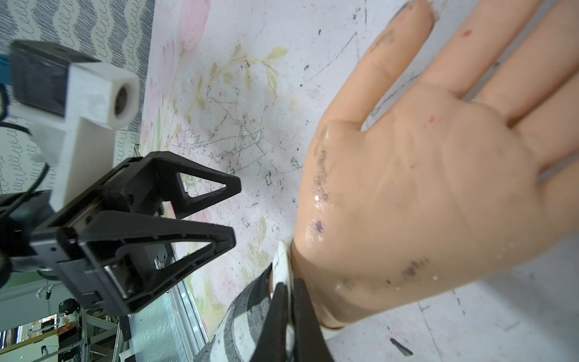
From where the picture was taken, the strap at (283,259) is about 10 centimeters away.
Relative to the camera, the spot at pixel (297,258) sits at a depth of 10 centimeters.
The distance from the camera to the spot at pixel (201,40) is 31 centimeters.
